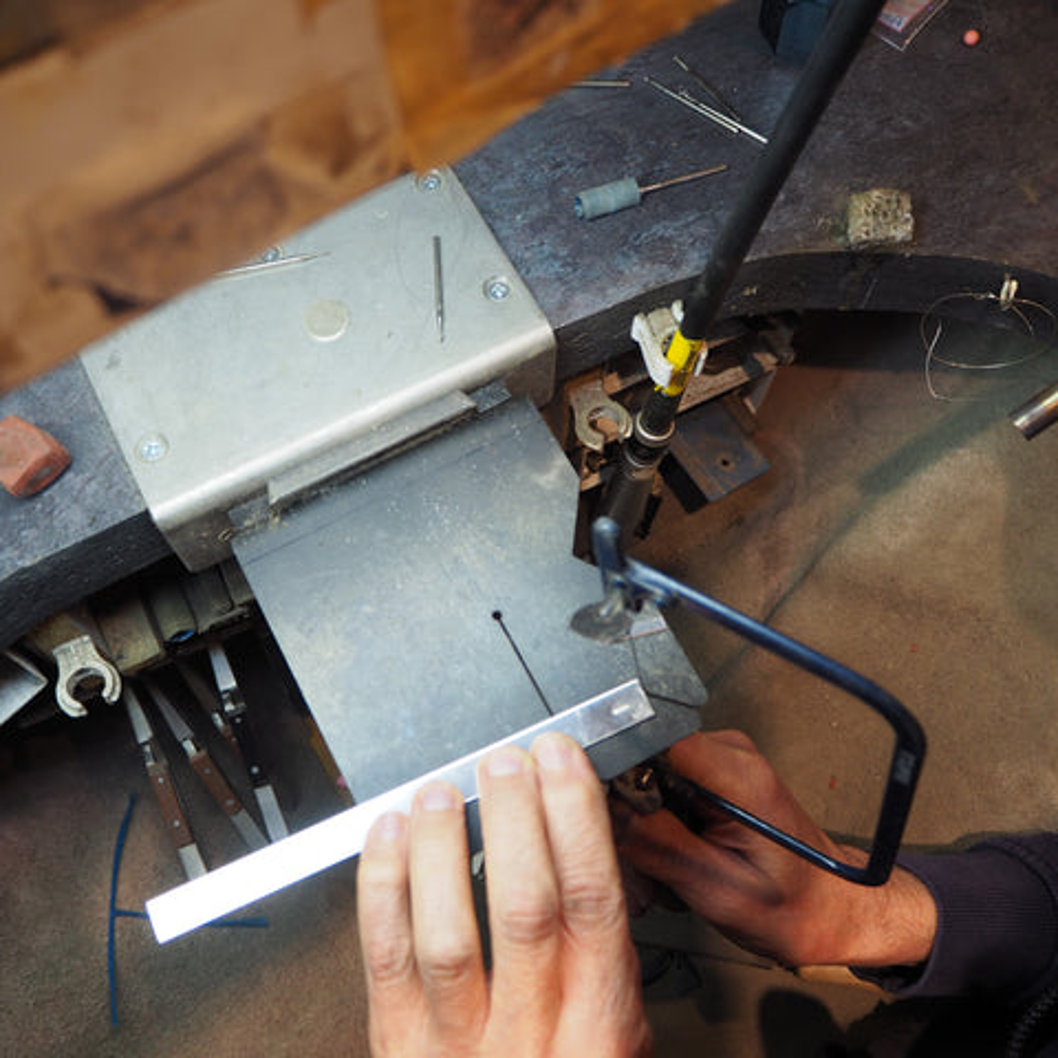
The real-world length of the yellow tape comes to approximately 2 centimeters.
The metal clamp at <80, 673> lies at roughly 61 centimeters from the camera.
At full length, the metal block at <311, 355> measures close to 16 centimeters.
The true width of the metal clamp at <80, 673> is 3 centimeters.
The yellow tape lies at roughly 55 centimeters from the camera.
